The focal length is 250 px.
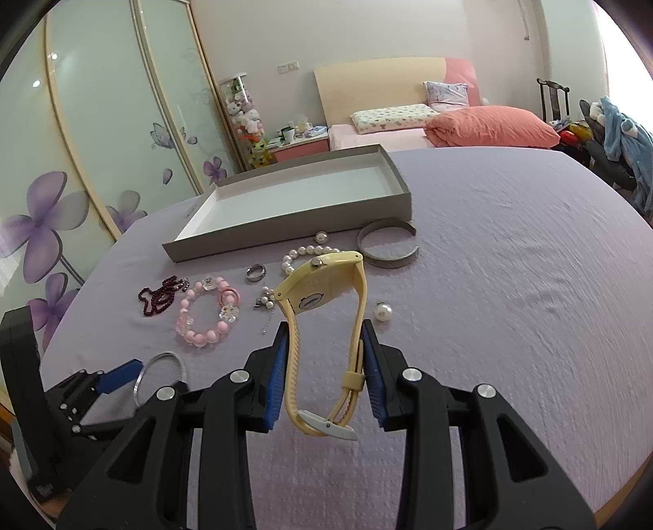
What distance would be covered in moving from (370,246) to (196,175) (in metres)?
1.609

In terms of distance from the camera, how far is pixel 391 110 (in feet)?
5.585

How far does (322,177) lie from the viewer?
40.7 cm

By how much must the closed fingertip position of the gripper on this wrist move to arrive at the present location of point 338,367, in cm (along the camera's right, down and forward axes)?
(0.7, 3.4, 3.3)

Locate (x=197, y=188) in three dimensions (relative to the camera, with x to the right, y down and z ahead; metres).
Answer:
(-0.871, -0.517, 1.491)

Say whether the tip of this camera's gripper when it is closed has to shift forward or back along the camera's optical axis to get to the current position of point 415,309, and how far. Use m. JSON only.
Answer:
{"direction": "forward", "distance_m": 0.054}

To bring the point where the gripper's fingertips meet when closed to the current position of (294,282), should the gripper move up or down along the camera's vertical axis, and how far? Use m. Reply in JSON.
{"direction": "up", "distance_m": 0.029}

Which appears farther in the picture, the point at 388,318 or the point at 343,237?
the point at 343,237

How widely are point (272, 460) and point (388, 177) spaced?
360mm

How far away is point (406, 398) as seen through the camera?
0.066 meters

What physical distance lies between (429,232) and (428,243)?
0.056ft

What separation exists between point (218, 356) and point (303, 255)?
130mm

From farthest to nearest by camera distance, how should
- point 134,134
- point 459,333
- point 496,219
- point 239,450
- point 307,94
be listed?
point 307,94 > point 134,134 > point 496,219 > point 459,333 > point 239,450

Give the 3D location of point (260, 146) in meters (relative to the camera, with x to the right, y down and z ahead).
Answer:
(-0.559, -1.020, 1.945)

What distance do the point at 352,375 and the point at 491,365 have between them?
0.347 ft

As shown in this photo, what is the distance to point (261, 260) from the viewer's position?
0.895 feet

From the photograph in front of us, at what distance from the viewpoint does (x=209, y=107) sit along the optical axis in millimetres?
1633

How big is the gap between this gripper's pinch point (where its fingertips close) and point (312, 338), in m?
0.060

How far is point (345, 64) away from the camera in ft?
5.258

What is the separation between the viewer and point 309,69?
1.670 metres

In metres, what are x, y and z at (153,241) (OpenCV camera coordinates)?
(-0.334, -0.044, 0.404)

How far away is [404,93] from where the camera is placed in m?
1.728

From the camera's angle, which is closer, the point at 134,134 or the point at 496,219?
the point at 496,219

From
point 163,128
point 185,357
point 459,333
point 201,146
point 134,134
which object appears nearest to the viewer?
point 459,333

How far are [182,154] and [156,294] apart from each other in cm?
147.3

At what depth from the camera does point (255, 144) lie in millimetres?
1954

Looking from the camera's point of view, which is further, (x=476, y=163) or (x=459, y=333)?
(x=476, y=163)
